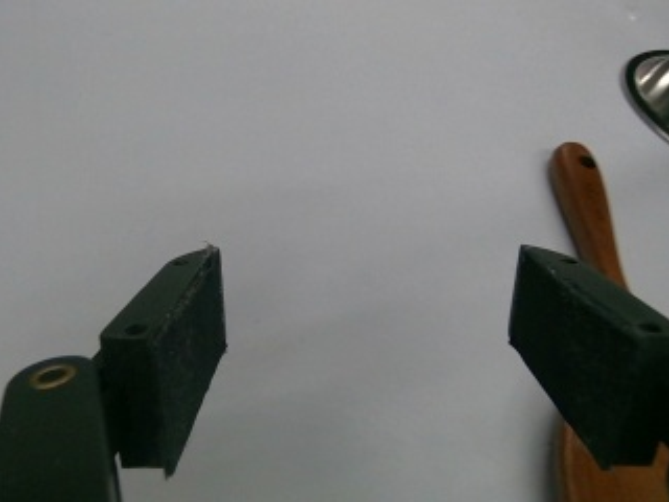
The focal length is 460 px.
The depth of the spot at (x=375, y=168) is 22.1 centimetres.
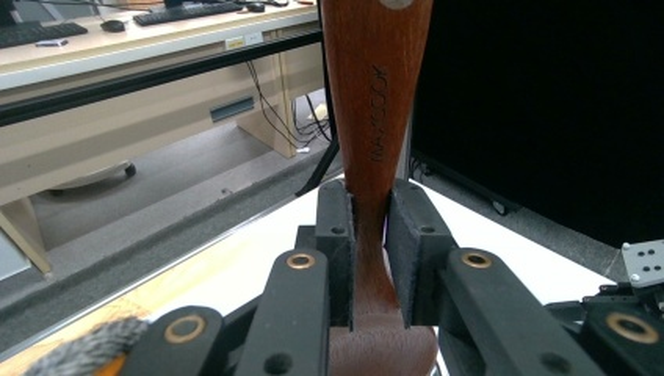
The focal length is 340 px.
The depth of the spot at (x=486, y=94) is 120.1 centimetres.
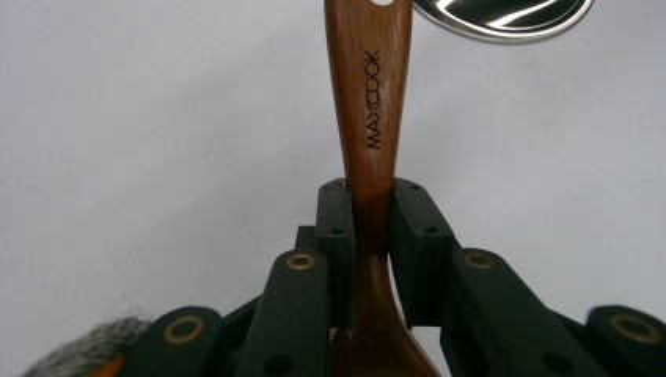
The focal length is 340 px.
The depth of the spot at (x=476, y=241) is 17.2 centimetres.
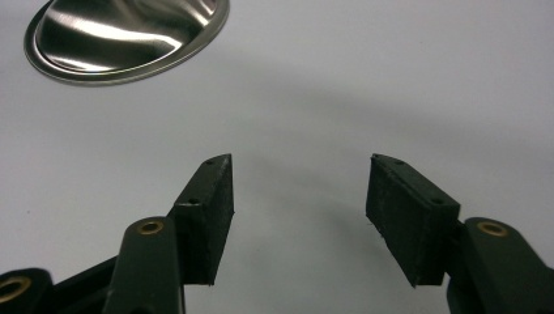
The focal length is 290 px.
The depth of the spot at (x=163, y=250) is 5.6 centimetres.
